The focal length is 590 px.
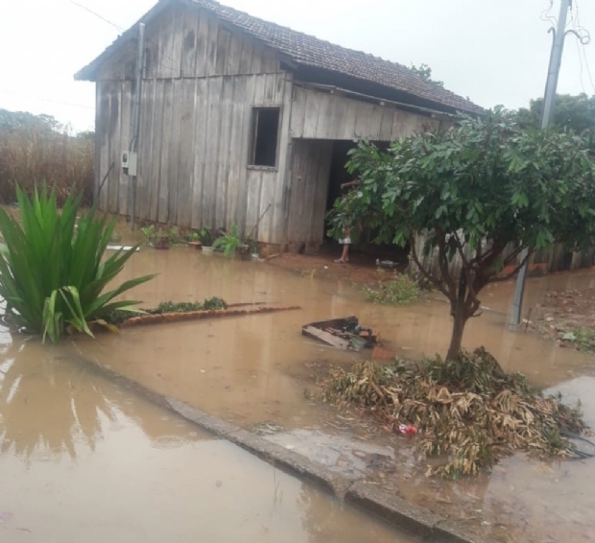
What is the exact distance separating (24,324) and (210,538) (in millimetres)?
3964

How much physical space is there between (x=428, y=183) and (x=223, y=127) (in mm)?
9589

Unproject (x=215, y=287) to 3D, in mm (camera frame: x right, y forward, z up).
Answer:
(-1310, 9461, -253)

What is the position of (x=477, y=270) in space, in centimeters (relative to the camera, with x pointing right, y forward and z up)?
(161, 531, 1)

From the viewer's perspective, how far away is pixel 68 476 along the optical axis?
3.46 m

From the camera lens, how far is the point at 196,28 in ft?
44.6

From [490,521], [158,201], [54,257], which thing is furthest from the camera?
[158,201]

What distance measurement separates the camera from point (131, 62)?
15336 millimetres

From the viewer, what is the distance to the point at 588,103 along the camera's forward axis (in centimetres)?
2103

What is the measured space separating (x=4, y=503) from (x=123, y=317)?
356 centimetres

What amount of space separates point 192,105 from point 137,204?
10.6 ft

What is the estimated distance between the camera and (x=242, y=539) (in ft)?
9.96

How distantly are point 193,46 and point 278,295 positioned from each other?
753 centimetres

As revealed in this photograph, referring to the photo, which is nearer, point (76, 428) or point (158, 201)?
point (76, 428)

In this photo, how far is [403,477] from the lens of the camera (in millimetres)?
3799

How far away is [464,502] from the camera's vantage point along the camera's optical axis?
355cm

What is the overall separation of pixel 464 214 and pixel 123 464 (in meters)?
2.99

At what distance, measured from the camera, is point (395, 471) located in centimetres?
386

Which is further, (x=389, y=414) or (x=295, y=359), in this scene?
(x=295, y=359)

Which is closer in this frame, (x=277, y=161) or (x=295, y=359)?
(x=295, y=359)

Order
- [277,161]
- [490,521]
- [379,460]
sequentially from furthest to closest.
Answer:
[277,161] → [379,460] → [490,521]

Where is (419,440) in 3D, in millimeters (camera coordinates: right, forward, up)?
(891, 4316, -1234)

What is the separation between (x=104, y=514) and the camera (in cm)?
312
